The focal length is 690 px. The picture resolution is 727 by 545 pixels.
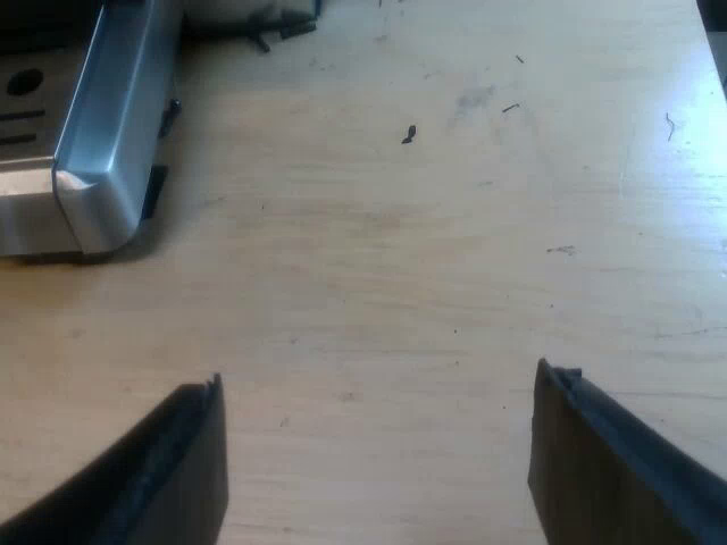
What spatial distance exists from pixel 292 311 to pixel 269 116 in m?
0.136

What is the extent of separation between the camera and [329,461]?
29.1 centimetres

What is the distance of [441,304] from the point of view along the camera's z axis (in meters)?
0.324

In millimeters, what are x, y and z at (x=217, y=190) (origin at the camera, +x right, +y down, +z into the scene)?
(-86, -52, 382)

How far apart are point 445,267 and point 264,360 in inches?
3.82

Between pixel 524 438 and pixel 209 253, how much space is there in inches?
7.18

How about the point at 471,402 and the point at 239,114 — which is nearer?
the point at 471,402

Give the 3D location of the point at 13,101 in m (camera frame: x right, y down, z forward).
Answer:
(-0.173, -0.088, 0.336)

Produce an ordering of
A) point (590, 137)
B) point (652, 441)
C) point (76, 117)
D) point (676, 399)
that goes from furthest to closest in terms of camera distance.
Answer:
point (590, 137)
point (76, 117)
point (676, 399)
point (652, 441)

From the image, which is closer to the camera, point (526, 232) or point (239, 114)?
point (526, 232)

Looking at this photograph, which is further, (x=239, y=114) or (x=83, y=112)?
(x=239, y=114)

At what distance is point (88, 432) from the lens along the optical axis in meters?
0.314

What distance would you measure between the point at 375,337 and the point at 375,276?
0.112ft

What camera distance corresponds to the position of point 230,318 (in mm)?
336

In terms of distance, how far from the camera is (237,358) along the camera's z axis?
1.062ft

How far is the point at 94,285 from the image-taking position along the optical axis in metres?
0.358

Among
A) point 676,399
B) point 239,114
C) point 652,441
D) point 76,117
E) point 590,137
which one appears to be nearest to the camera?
point 652,441

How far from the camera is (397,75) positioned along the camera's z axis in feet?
1.355

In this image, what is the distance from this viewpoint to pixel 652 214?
335 millimetres

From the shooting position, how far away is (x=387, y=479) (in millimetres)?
283

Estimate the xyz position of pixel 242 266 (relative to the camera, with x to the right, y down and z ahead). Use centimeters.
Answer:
(-6.7, -1.0, 35.2)

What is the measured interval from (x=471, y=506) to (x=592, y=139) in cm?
20.3

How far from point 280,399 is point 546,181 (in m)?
0.173
